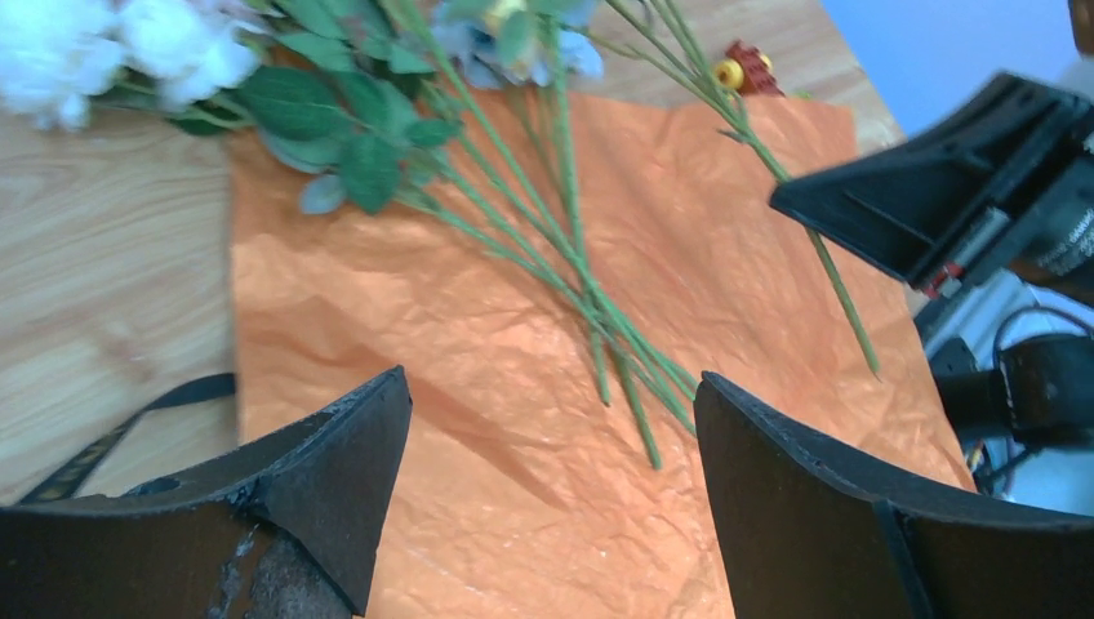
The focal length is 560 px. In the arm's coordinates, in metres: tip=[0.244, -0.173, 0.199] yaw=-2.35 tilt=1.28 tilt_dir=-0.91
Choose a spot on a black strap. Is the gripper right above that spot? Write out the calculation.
Black strap: at (210, 387)
Where the gripper would land: (412, 453)
Error right in the image ≈ -0.104 m
Error up in the image ≈ 0.026 m
Image right, in the arm's axes = (cos(yaw), sin(yaw)) = (cos(-2.35), sin(-2.35)) = (-0.703, -0.711)
Image up, in the arm's axes = (-sin(yaw), cos(yaw)) = (0.711, -0.703)
Move = error right × image right + error up × image up = -0.104 × (-0.703, -0.711) + 0.026 × (0.711, -0.703) = (0.092, 0.056) m
Target = tip + move = (0.244, -0.173) + (0.092, 0.056) = (0.336, -0.117) m
Distance to move = √(0.092² + 0.056²) = 0.108 m
Lined up (within 0.02 m)? 0.108 ≥ 0.02, so no
